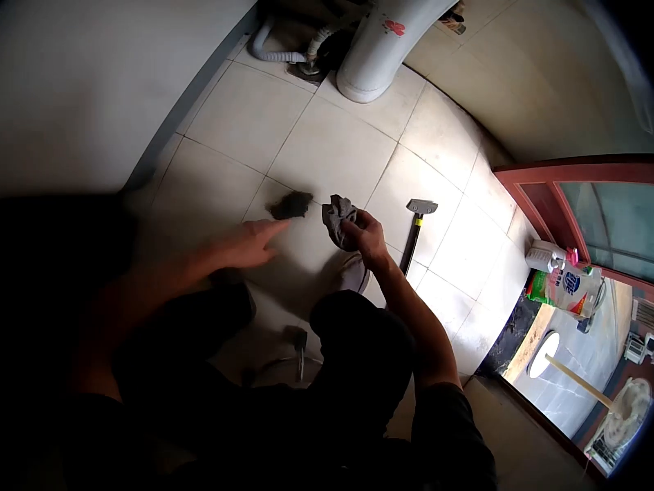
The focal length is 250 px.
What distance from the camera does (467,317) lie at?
0.88 m

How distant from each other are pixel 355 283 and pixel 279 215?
0.29m

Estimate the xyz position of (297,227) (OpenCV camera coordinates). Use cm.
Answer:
(-8.5, -5.3, 73.3)

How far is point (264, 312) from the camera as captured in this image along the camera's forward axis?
0.77m

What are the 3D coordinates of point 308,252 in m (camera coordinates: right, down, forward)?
(-0.056, 0.022, 0.749)

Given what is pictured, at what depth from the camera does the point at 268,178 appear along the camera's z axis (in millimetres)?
697

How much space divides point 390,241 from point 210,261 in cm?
58.3

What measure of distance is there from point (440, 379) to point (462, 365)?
0.81m

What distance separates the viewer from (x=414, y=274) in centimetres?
80.3

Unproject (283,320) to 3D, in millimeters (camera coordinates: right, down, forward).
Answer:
(-138, 245, 783)

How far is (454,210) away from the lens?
0.79 m

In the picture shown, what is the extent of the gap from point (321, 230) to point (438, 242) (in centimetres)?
40.2

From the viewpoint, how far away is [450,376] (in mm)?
341

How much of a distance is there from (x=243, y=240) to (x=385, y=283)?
292mm

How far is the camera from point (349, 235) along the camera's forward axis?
0.53 m

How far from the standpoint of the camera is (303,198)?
70.8 cm

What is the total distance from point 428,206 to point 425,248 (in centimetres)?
13.7

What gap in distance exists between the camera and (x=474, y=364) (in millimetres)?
935
